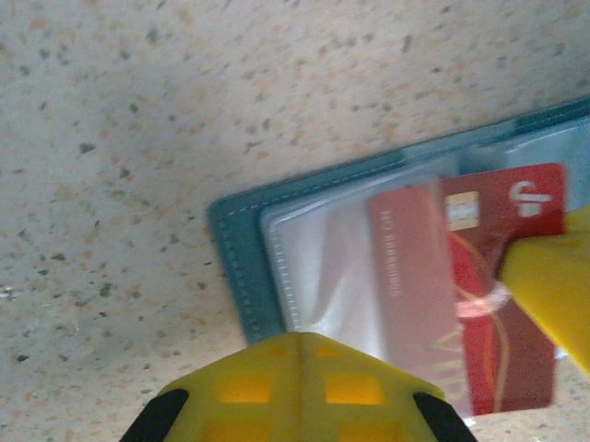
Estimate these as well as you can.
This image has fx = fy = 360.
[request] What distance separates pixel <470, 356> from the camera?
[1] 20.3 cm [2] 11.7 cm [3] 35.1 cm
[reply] 2
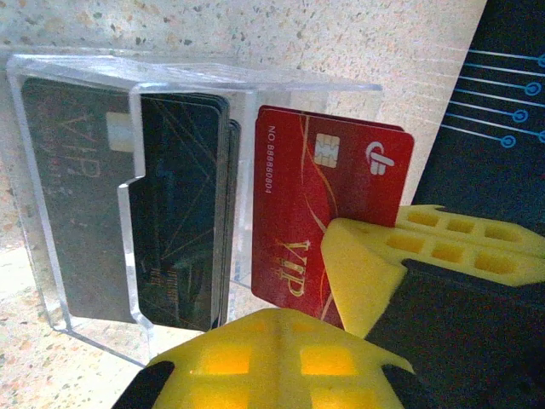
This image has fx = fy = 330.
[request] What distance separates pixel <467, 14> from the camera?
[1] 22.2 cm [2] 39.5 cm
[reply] 2
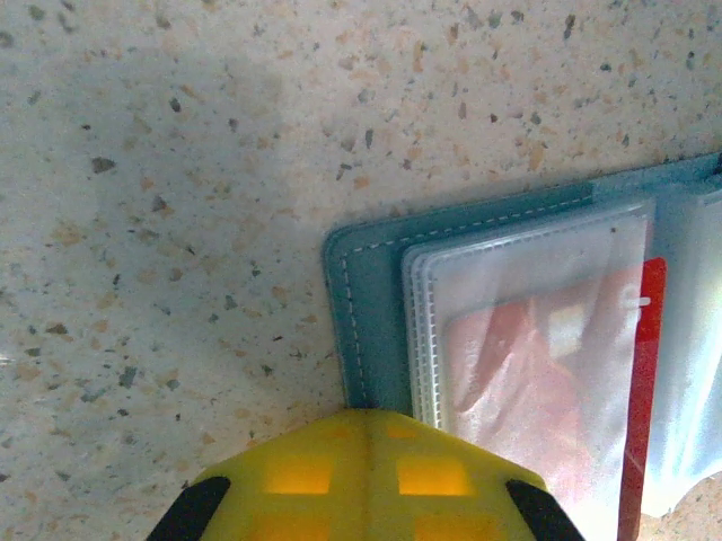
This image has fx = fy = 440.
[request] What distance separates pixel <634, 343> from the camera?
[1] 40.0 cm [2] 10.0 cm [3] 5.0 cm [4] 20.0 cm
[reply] 2
